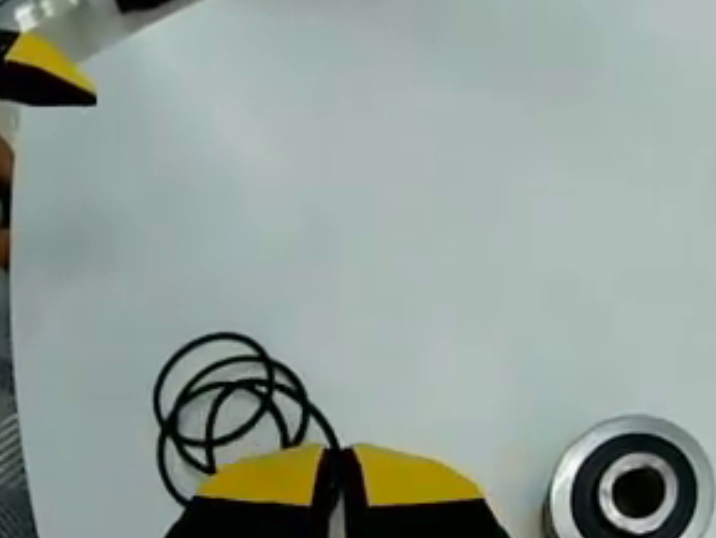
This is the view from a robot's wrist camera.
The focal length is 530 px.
Where along the depth axis is pixel column 642, row 435, counting from the camera? Answer in centimeters. 10.8
Quick one: depth of pixel column 204, row 68? Answer in centimeters. 34.3
Looking at this photo, what's the depth of pixel column 184, row 484? Answer in centimeters. 14.5
Quick one: depth of pixel column 330, row 35? Answer in centimeters. 33.5
Check whether the distance from the camera to pixel column 665, row 298 exceeds 22 cm. No.
Which one's nearer, pixel column 199, row 425 or pixel column 670, row 122? pixel column 199, row 425
